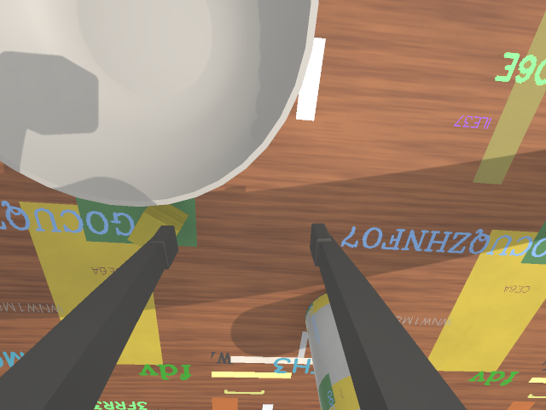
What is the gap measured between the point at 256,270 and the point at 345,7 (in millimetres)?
192

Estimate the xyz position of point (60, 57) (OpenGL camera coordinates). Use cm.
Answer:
(-11.9, 8.2, -14.5)

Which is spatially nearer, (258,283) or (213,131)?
(213,131)

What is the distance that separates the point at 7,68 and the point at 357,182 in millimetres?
213

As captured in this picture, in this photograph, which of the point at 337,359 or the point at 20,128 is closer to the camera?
the point at 20,128

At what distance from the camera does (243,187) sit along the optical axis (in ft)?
0.626

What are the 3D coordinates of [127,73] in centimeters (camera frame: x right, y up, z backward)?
(-8.6, 7.8, -15.4)

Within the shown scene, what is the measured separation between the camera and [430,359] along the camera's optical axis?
281 millimetres

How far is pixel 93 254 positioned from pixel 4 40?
147 mm

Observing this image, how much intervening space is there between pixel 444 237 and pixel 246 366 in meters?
0.230

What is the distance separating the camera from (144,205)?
13.6cm

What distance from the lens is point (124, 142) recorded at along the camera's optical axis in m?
0.156

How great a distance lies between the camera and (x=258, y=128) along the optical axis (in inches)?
5.23

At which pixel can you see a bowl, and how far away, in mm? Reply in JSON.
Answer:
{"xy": [147, 91], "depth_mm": 159}

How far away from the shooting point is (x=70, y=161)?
14.0 cm

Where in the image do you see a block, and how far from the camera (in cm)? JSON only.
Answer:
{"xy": [155, 220], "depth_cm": 17.1}

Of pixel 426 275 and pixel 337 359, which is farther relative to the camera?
pixel 426 275

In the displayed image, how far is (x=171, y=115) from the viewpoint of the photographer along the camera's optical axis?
163mm

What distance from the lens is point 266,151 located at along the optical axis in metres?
0.180
